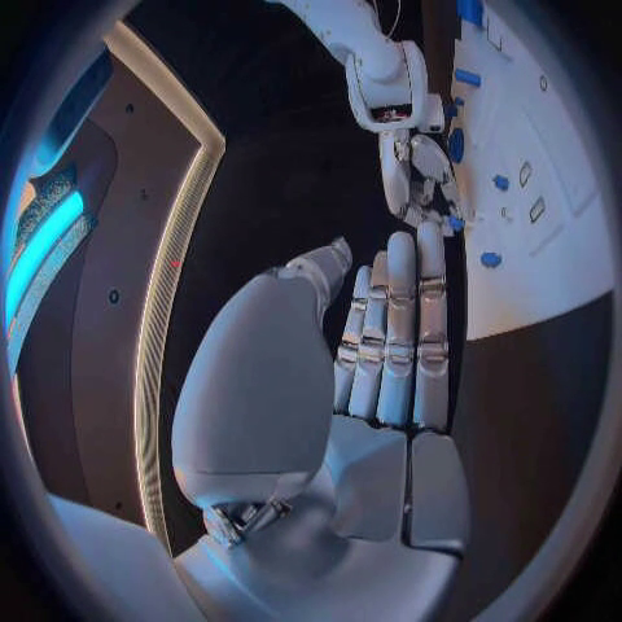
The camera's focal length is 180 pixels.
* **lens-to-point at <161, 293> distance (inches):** 32.3
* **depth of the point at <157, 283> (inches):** 31.4
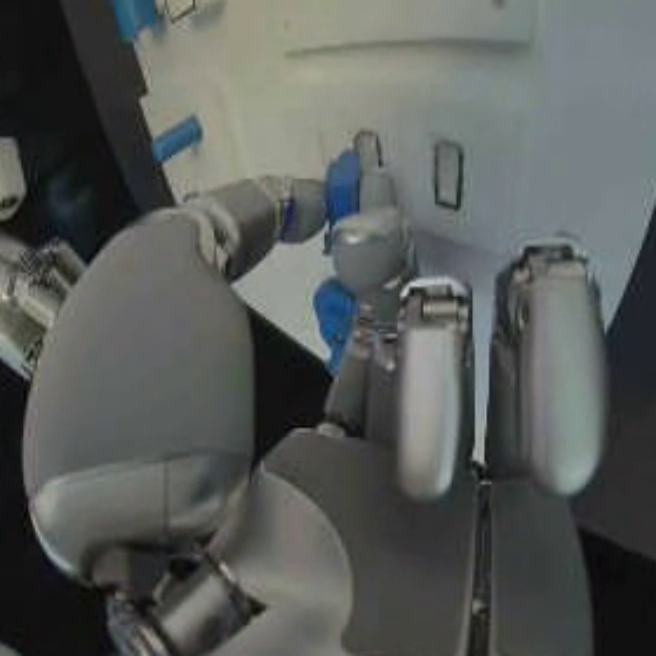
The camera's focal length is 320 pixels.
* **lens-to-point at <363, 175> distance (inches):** 5.1
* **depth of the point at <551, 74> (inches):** 3.1
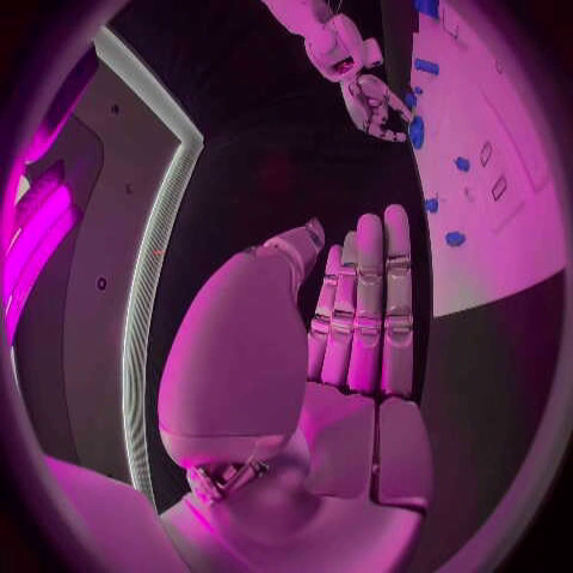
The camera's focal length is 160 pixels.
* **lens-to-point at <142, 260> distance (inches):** 30.6
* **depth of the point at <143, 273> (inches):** 31.1
